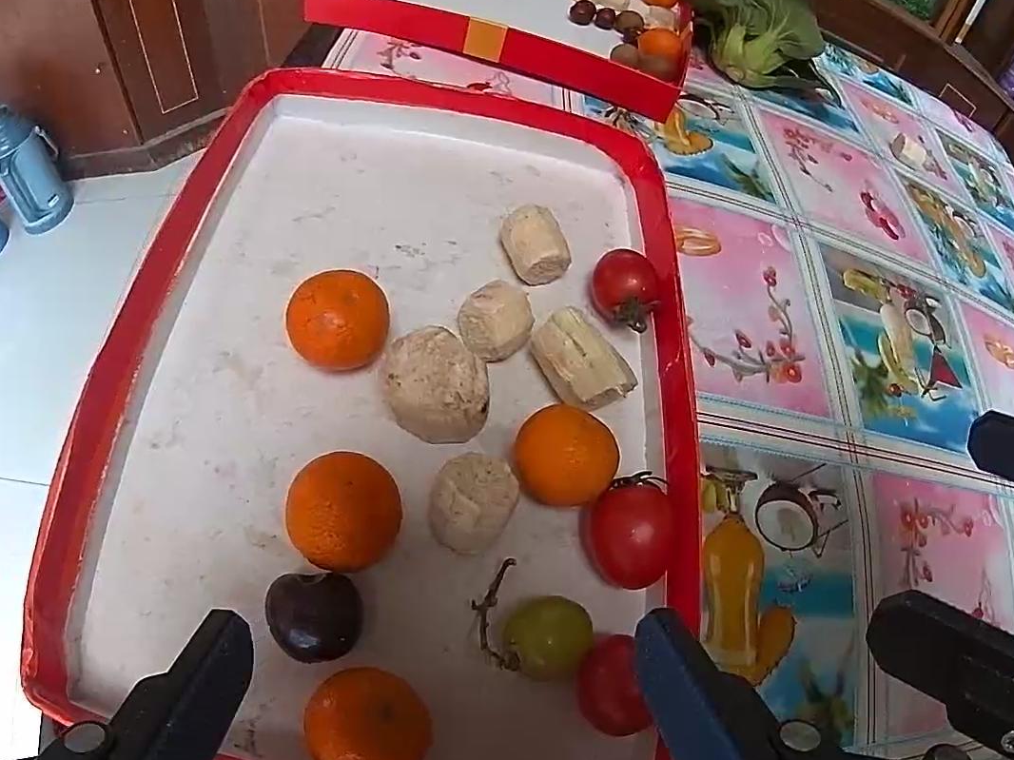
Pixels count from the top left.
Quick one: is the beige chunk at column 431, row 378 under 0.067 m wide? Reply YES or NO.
YES
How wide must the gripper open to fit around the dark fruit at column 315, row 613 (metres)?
Approx. 0.028 m
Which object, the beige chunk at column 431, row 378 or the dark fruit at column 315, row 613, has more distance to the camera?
The beige chunk
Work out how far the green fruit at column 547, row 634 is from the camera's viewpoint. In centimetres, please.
Approx. 16.6 cm
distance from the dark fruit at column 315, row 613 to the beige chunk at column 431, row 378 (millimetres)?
Approx. 82 mm
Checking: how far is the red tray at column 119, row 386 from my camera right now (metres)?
Approx. 0.182 m
